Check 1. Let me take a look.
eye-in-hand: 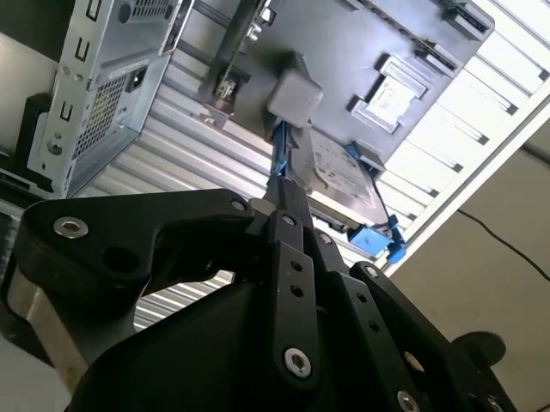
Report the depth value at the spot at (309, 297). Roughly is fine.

3 inches

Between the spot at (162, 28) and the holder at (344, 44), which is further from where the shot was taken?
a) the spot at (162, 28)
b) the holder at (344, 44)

b

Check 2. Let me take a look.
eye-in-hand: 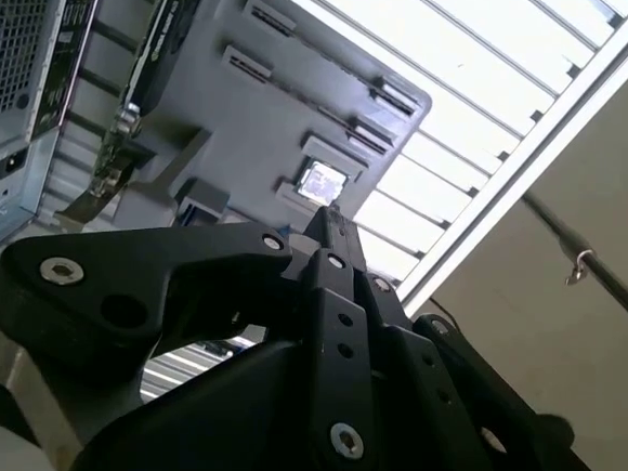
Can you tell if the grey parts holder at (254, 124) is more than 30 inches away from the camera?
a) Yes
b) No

b

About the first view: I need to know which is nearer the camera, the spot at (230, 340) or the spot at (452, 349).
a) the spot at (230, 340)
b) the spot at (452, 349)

a

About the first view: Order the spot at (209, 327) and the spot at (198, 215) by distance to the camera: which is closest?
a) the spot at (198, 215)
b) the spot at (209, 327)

b

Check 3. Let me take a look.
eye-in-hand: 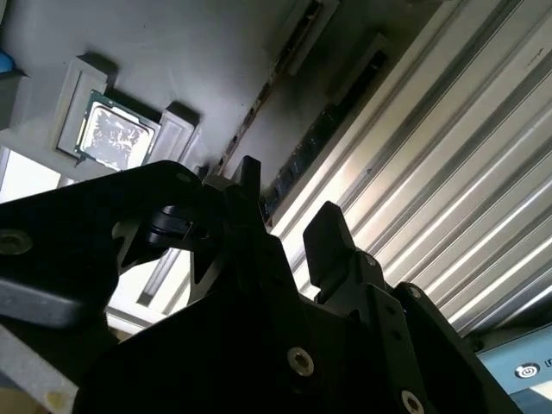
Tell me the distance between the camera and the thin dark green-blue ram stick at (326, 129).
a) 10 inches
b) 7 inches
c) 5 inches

b

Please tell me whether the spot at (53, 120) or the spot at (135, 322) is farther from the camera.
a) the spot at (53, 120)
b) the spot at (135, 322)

b

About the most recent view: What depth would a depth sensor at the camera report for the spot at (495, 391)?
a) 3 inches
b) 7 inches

a

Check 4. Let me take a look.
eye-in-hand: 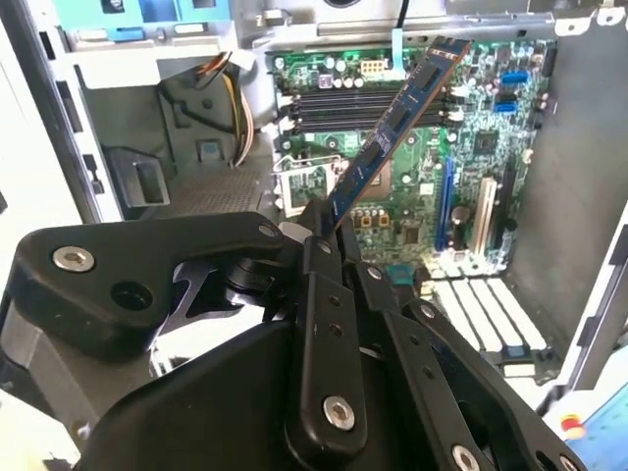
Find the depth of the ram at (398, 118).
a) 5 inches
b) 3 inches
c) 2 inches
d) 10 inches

a

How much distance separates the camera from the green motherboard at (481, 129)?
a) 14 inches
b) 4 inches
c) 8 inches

a

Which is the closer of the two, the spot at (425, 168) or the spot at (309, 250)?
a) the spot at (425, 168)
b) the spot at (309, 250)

b

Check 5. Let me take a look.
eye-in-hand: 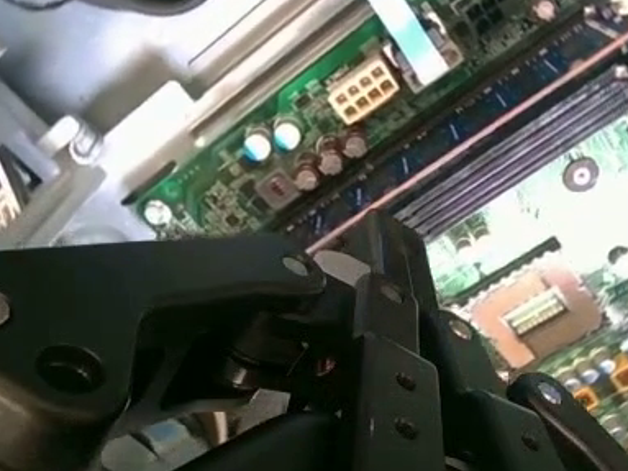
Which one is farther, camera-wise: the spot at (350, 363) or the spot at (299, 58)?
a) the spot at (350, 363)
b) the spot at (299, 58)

b

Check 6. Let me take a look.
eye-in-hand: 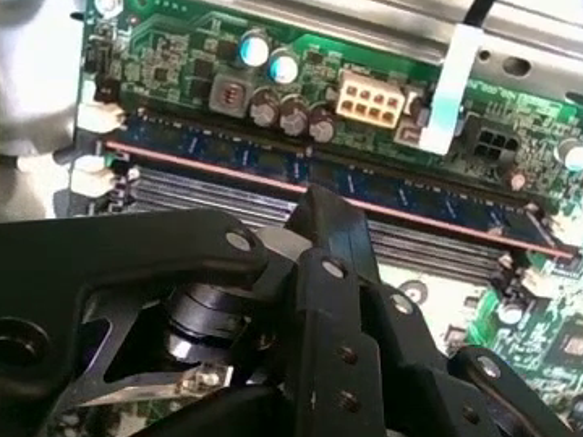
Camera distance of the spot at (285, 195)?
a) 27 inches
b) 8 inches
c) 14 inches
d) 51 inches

b

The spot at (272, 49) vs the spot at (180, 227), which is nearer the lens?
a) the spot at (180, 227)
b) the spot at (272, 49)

a

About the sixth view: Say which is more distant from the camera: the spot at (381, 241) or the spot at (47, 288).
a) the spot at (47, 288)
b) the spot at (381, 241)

b

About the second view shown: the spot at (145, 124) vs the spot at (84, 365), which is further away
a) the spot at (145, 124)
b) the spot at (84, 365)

a

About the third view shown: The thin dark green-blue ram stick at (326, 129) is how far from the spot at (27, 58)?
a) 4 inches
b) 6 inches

b

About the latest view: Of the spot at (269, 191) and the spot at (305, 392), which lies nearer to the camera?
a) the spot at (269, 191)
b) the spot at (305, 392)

b

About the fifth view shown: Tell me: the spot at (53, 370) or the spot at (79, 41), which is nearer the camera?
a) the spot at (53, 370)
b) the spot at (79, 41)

a

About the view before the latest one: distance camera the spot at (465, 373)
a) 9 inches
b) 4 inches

b

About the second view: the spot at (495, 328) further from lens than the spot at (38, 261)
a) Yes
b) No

a

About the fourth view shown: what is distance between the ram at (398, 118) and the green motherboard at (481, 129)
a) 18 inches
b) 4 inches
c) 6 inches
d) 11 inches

d

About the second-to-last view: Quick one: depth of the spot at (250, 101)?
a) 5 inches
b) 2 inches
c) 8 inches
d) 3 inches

c

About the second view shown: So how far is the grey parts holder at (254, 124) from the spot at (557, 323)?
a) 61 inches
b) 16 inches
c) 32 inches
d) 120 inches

a

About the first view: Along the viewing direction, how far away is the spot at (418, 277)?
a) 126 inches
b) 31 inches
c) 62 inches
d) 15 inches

c

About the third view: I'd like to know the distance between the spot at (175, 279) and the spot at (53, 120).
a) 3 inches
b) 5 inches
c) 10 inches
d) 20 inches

b

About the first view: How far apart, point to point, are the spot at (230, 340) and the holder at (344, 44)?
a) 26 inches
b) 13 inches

b

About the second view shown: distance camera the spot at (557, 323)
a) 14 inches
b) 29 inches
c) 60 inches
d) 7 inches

c

